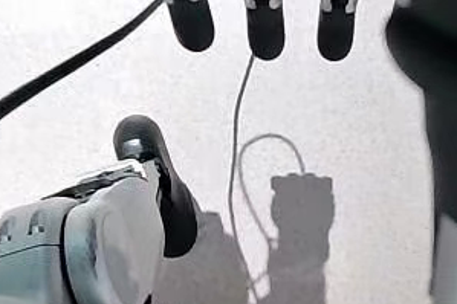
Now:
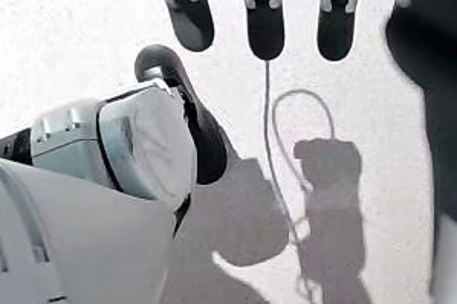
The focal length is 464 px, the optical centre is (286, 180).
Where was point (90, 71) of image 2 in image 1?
[68, 135]
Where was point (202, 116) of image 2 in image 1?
[176, 188]
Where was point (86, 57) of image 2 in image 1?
[66, 122]
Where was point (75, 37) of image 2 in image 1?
[58, 102]
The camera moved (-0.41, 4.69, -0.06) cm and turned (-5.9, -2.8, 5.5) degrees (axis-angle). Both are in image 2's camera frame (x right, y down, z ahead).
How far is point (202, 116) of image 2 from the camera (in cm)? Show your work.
In image 1: (176, 188)
Lens distortion: small
Corrected for the turn = (176, 188) rotated by (5.9, 2.8, -5.5) degrees = (198, 150)
Shift in y = 150 - 116 = 34 px
Pixels from centre = 150 - 180 = -30 px
Depth = (focal length * move down - pixels from centre * move ahead) / shift = (464 * 4.69 - (-30) * (-0.06)) / 34 = (2176.16 - 1.8) / 34 = 2174.36 / 34 = 64.0 cm
